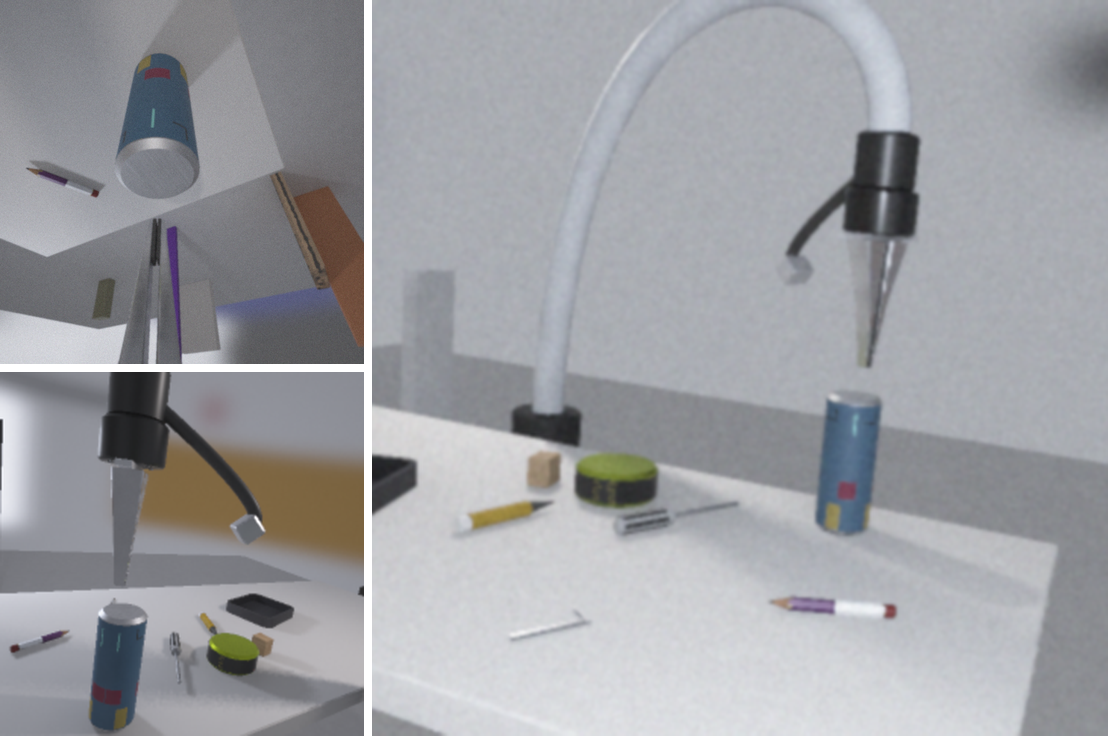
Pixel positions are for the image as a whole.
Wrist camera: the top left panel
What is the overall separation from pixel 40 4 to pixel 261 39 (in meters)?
1.066

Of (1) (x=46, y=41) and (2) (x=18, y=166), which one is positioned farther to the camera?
(2) (x=18, y=166)

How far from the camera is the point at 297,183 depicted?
1.758m

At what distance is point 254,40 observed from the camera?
3.328 feet

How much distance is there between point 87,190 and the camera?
1.116 ft

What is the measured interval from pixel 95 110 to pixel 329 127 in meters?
1.517

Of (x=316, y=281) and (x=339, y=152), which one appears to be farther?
(x=339, y=152)

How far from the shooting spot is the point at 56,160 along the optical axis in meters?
0.305

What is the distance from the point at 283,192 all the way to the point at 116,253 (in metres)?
1.817

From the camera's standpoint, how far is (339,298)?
1375mm

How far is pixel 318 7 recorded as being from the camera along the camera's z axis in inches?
36.84

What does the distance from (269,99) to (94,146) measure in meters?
1.172

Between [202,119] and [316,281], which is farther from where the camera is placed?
[316,281]

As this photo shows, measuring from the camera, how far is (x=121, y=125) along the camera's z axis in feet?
0.884

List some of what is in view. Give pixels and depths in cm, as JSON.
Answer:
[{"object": "can", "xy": [158, 131], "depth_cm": 13.0}, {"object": "pencil", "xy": [64, 182], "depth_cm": 32.4}]

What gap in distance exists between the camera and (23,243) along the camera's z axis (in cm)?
46.1

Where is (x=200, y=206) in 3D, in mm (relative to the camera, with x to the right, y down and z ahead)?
(149, 208, 1923)

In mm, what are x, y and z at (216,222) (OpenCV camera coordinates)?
(311, 364, 2107)
